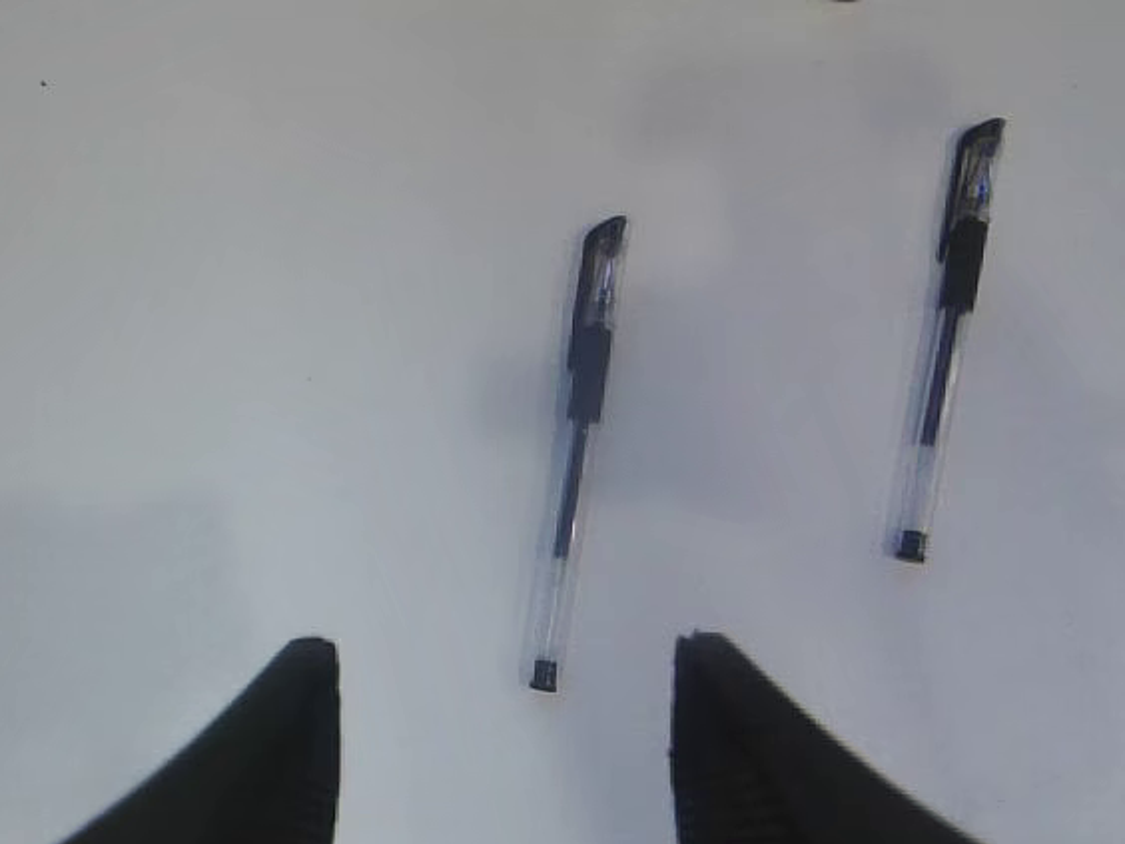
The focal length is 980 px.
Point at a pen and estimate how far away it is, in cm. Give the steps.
Position in the image: (968, 214)
Edges: (909, 562), (982, 125)
Size in pixels = √((982 - 909)² + (562 - 125)²) = 443 px
True size ≈ 14.8 cm
Depth = focal length · true size / size in pixels = 980 · 14.8 / 443 = 32.7 cm
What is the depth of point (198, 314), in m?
0.313
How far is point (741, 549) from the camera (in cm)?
30.4
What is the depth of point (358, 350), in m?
0.313
